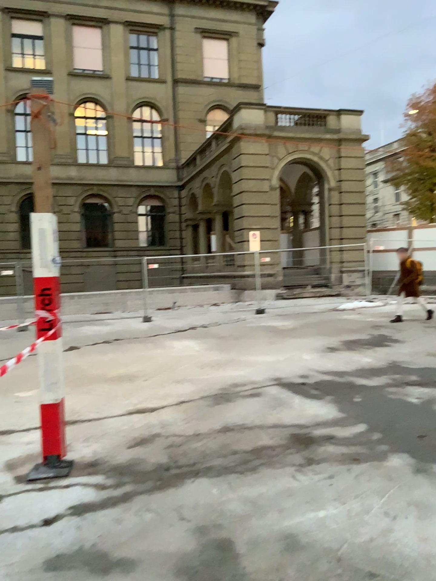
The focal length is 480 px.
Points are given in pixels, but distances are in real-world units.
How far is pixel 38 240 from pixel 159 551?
7.85ft

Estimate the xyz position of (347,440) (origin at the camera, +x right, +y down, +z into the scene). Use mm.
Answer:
(1063, 1273, 3934)

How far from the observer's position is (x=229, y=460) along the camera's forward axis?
3.69 meters

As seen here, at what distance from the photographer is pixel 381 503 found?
2.88 metres

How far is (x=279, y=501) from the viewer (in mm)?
2992

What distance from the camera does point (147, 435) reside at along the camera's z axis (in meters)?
4.37

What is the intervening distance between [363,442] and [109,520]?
2.07 m

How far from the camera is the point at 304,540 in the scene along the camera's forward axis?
8.38 ft

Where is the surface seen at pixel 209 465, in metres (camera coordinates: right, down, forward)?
(-0.06, 1.36, 3.63)

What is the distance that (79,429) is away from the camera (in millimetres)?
4641

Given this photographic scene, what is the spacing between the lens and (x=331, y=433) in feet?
13.5

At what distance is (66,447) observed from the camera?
4.19 m

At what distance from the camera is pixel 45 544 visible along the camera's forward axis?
8.80ft

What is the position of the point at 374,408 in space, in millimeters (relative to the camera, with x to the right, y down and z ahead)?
(1516, 1197, 4641)
